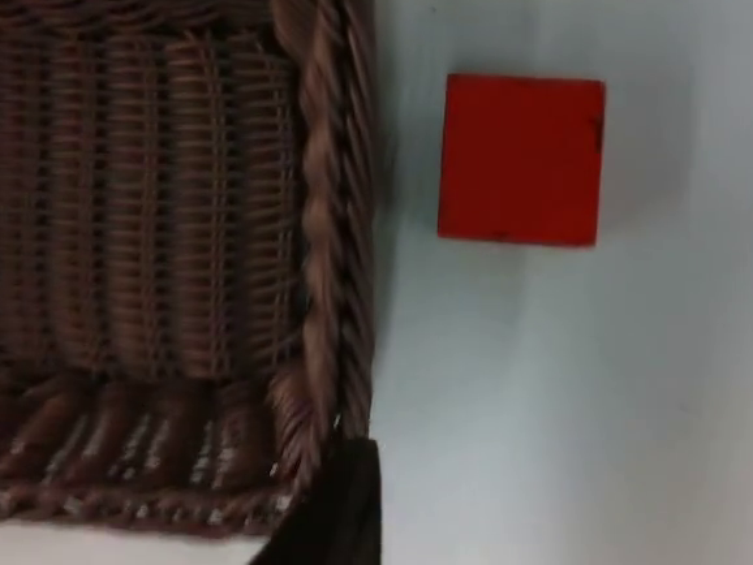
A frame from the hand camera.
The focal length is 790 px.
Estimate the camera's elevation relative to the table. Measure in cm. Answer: Roughly 28.8 cm.
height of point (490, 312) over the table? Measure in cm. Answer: Roughly 0.0 cm.
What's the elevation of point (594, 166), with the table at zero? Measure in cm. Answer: Roughly 4.9 cm.
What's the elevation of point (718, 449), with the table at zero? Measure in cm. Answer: Roughly 0.0 cm.
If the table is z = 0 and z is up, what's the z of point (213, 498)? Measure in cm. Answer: Roughly 5.9 cm.
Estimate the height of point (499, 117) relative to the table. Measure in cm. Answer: Roughly 4.9 cm.
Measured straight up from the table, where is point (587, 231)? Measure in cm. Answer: Roughly 4.9 cm.
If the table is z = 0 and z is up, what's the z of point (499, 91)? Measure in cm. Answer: Roughly 4.8 cm.
